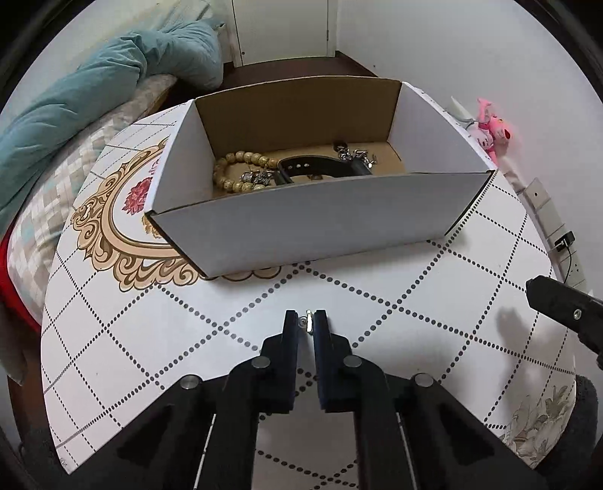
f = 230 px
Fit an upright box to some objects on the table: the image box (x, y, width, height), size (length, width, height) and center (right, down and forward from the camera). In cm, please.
1. white cardboard box: [144, 77, 350, 199], [18.2, 12.8, 7.1], [1.4, -6.2, 14.9] cm

